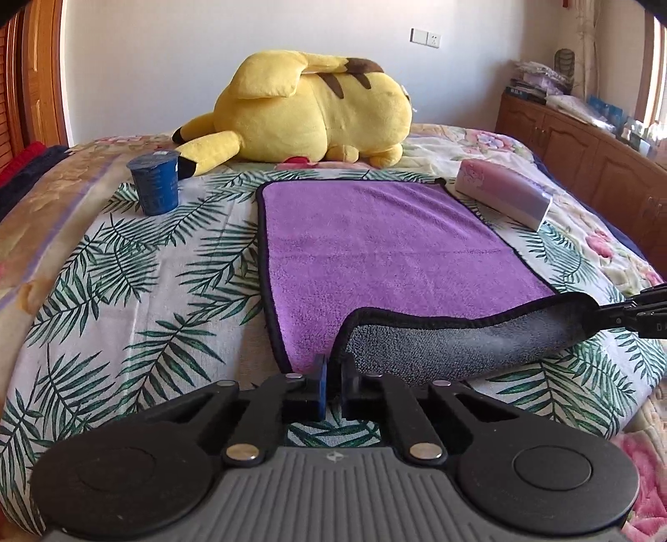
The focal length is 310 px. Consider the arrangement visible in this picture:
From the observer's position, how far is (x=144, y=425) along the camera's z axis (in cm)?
6.3

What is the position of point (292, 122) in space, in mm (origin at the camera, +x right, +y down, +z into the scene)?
(-76, -281, 469)

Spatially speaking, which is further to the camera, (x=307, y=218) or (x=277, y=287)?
(x=307, y=218)

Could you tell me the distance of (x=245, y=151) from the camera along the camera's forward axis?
0.474 meters

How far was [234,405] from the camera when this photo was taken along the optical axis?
83mm

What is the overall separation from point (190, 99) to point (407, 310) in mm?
1535

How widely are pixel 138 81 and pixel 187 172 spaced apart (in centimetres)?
128.1

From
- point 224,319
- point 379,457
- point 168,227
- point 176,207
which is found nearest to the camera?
point 379,457

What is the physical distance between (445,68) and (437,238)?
1580 mm

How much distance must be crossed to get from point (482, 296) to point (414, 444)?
0.734 ft

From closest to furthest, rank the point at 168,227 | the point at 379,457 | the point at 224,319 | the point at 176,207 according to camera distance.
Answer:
1. the point at 379,457
2. the point at 224,319
3. the point at 168,227
4. the point at 176,207

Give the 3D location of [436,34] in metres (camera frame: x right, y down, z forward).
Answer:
(0.525, -1.339, 1.159)

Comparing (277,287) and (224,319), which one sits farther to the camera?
(277,287)

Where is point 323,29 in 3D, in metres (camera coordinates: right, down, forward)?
(-0.065, -1.229, 1.091)

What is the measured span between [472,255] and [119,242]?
14.87 inches

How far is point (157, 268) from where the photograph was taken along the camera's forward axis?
0.245 metres

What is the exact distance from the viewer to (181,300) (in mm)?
219

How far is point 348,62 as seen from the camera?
18.62 inches

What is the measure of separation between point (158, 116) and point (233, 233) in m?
1.430

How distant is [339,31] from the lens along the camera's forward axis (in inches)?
43.58

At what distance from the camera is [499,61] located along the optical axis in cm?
127.0

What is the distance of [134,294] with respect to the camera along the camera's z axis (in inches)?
8.54

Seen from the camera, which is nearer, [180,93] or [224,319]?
[224,319]
